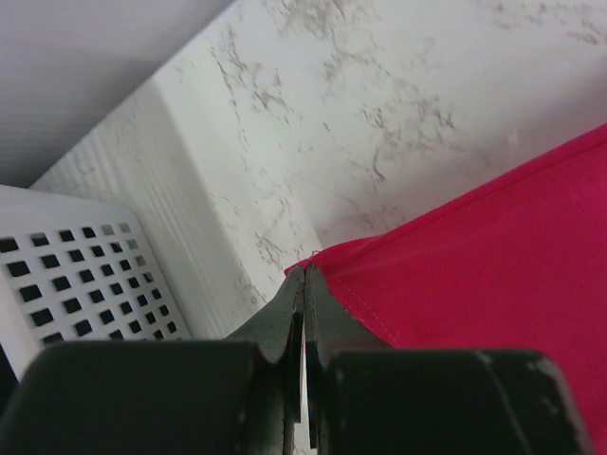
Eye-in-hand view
Operator: Tell me the distance between the camera and the surface at (300, 199). Measure in centimeters.
Robot: 18.8 cm.
Operator: If you measured straight from the surface at (300, 199) to the surface at (42, 234) with a ruler, what would you get (centimeters)?
Robot: 11.6 cm.
Operator: When you look at this picture and think about how far things are from the camera, which would you say is nearer, the surface at (428, 66) or the surface at (297, 192)?
Robot: The surface at (428, 66).
Operator: I'm trying to tell which is farther from the camera, the surface at (482, 199) or the surface at (267, 53).
Robot: The surface at (267, 53).
Operator: Where along the depth axis is the surface at (257, 115), counting from the camera (centimeters)?
Robot: 18.8 cm.
Operator: If you stretched a string from the surface at (257, 115) straight to the surface at (297, 192), how long would it be (centimeters)?
Robot: 4.4 cm.
Operator: Camera distance of the surface at (42, 234) (centimeters)?
Robot: 15.9 cm.
